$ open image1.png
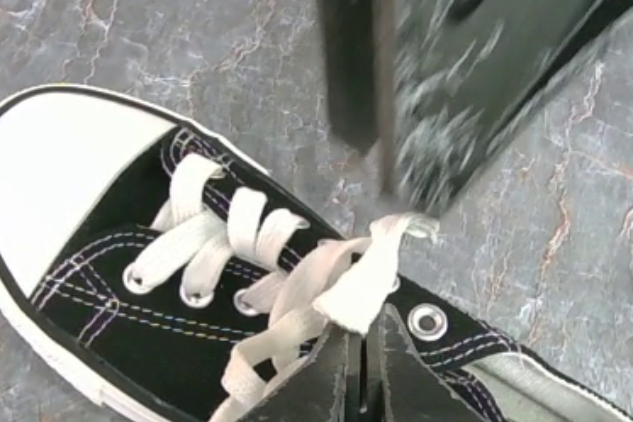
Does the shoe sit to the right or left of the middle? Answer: left
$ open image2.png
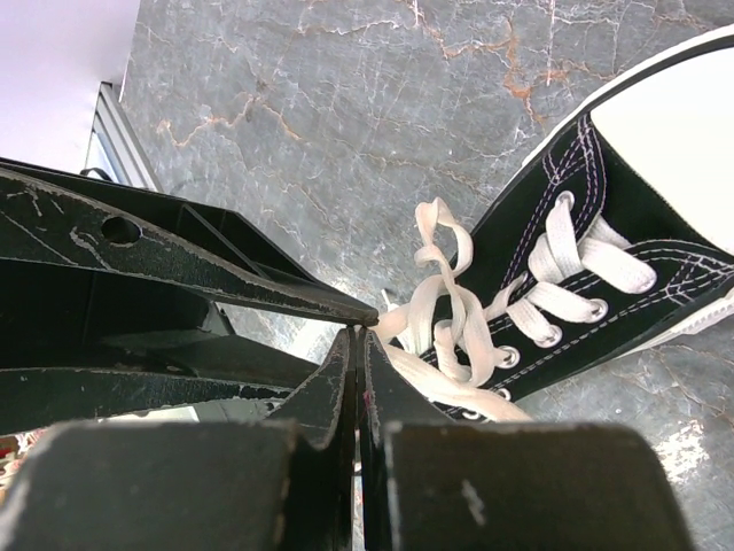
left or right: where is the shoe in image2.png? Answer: right
